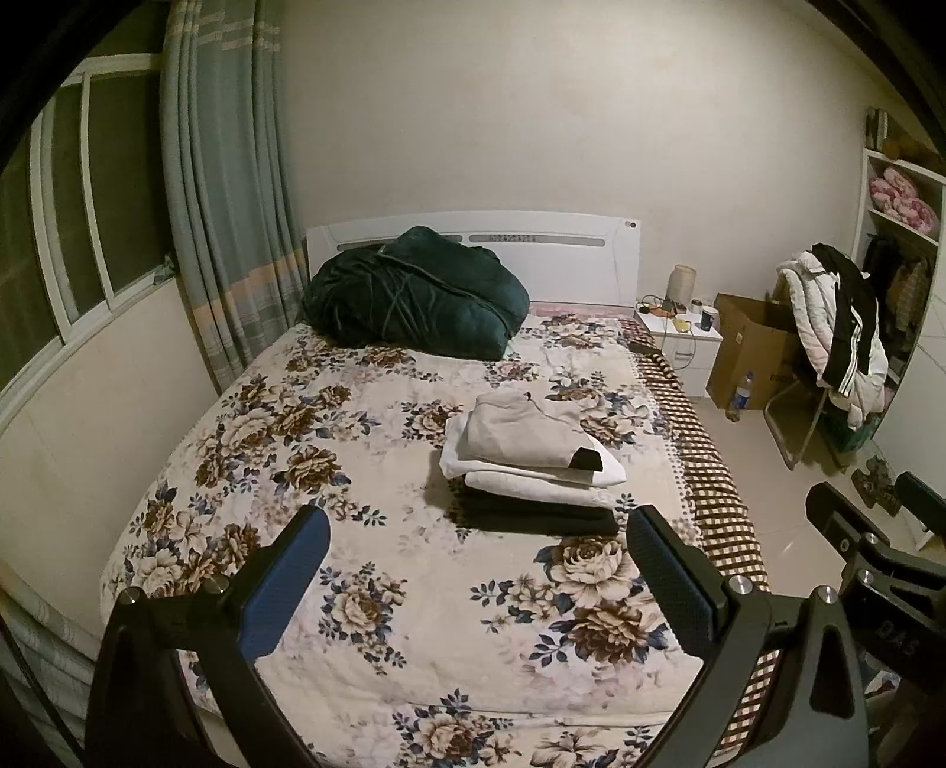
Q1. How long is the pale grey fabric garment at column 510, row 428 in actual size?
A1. It measures roughly 25.0 cm.

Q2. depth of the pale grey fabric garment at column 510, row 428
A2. 70.7 cm.

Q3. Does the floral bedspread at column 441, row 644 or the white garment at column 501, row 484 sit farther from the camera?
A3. The white garment is the more distant one.

